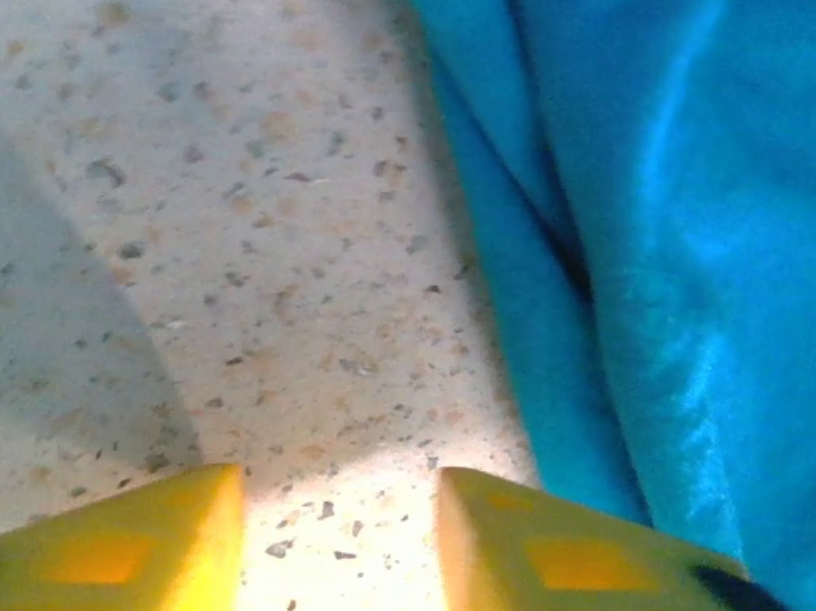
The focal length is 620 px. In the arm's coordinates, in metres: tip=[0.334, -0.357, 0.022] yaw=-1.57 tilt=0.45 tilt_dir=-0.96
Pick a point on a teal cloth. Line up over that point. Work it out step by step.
Teal cloth: at (635, 46)
Going straight down, the gripper lands at: (323, 476)
Gap right in the picture: about 0.047 m
Gap up in the picture: about 0.066 m
Picture right, in the arm's axes = (cos(yaw), sin(yaw)) = (cos(-1.57), sin(-1.57)) = (0.001, -1.000)
Picture up, in the arm's axes = (-sin(yaw), cos(yaw)) = (1.000, 0.001)
Move = gap right * picture right + gap up * picture up = 0.047 * (0.001, -1.000) + 0.066 * (1.000, 0.001) = (0.066, -0.047) m
Goal = tip + move = (0.334, -0.357) + (0.066, -0.047) = (0.400, -0.404) m
Distance to move = sqrt(0.066^2 + (-0.047)^2) = 0.081 m
Lined up before moving (within 0.02 m)? 0.081 >= 0.02, so no
